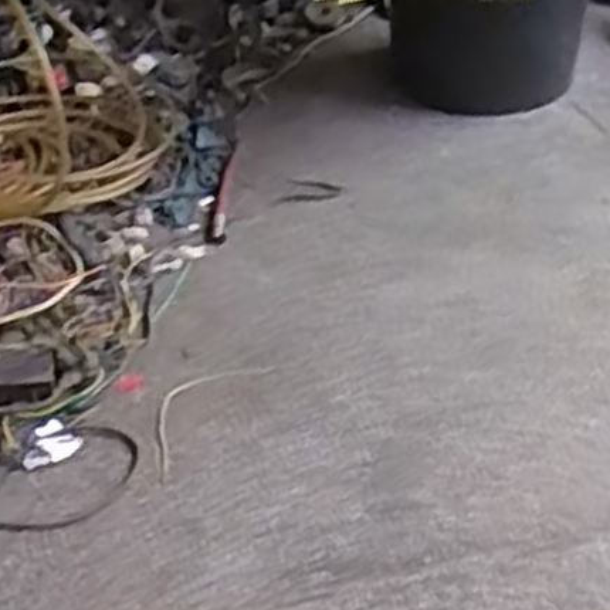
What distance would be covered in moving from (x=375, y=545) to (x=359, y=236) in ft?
1.598

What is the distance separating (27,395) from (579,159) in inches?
31.04

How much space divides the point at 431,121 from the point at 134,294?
575 mm

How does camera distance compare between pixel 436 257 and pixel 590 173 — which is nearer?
pixel 436 257

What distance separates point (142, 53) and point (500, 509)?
987mm

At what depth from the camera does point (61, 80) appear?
1520mm

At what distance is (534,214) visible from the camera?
1317mm

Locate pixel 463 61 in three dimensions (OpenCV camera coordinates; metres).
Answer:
(0.224, -0.344, 1.518)

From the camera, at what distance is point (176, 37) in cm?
166.2

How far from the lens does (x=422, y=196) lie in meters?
1.367

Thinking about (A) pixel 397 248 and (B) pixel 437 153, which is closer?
(A) pixel 397 248

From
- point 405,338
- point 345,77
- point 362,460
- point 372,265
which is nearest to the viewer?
point 362,460

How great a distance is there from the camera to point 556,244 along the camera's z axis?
1259 mm

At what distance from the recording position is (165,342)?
1130mm

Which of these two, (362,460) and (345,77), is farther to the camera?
(345,77)

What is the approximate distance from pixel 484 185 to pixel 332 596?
2.204ft

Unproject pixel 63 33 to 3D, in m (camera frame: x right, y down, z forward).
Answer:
(-0.373, -0.419, 1.644)

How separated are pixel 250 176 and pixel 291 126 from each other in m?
0.166

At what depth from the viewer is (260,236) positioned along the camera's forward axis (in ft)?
4.273

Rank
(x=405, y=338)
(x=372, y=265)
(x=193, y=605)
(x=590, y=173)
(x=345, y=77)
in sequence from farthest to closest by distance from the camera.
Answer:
(x=345, y=77) → (x=590, y=173) → (x=372, y=265) → (x=405, y=338) → (x=193, y=605)

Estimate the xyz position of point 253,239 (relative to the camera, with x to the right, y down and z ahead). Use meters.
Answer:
(-0.063, -0.080, 1.298)

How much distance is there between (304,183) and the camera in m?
1.398

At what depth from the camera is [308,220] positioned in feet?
4.370
